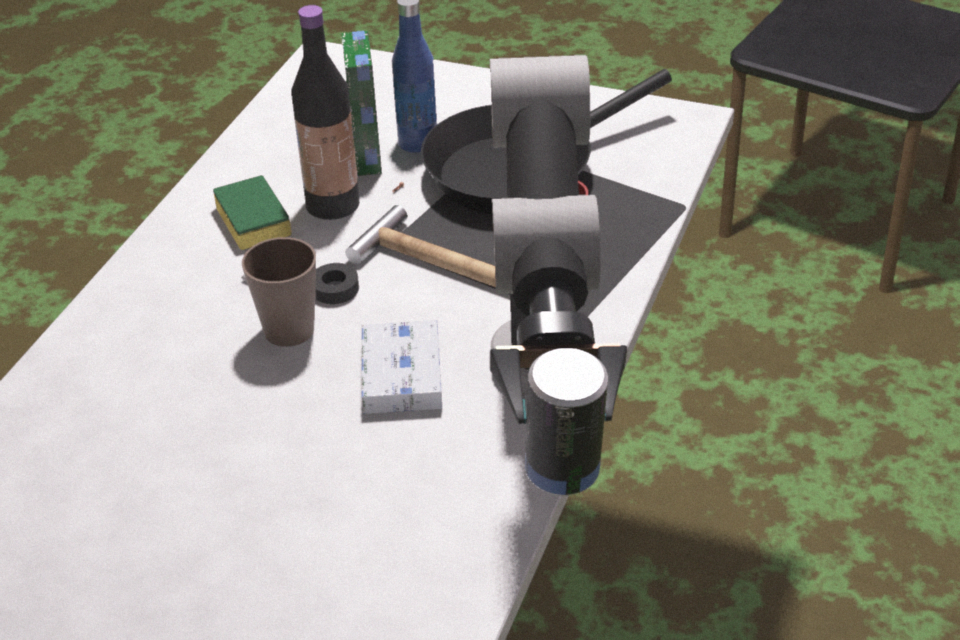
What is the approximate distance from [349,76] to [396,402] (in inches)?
20.49

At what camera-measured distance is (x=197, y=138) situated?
3.780 meters

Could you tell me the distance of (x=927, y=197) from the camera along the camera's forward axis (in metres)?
3.490

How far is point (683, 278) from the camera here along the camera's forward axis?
3290 millimetres

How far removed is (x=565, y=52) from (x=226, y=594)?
2709mm

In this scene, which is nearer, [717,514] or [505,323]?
[505,323]

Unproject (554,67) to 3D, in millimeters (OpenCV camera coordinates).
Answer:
(75, -254, 1520)

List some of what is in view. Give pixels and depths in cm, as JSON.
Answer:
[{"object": "bottle", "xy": [413, 80], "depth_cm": 212.7}]

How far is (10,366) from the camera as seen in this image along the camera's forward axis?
10.293 feet

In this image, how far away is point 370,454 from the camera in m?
1.732

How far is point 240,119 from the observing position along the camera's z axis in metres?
2.290

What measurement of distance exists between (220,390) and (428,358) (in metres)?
0.255

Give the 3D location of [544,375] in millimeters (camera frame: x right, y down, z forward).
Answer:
(53, 46, 1245)

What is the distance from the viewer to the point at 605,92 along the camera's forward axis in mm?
2316

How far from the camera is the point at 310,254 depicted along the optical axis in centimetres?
185.5

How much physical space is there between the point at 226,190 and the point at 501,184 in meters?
0.384

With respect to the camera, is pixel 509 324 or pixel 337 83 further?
pixel 337 83

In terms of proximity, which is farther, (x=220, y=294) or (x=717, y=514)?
(x=717, y=514)
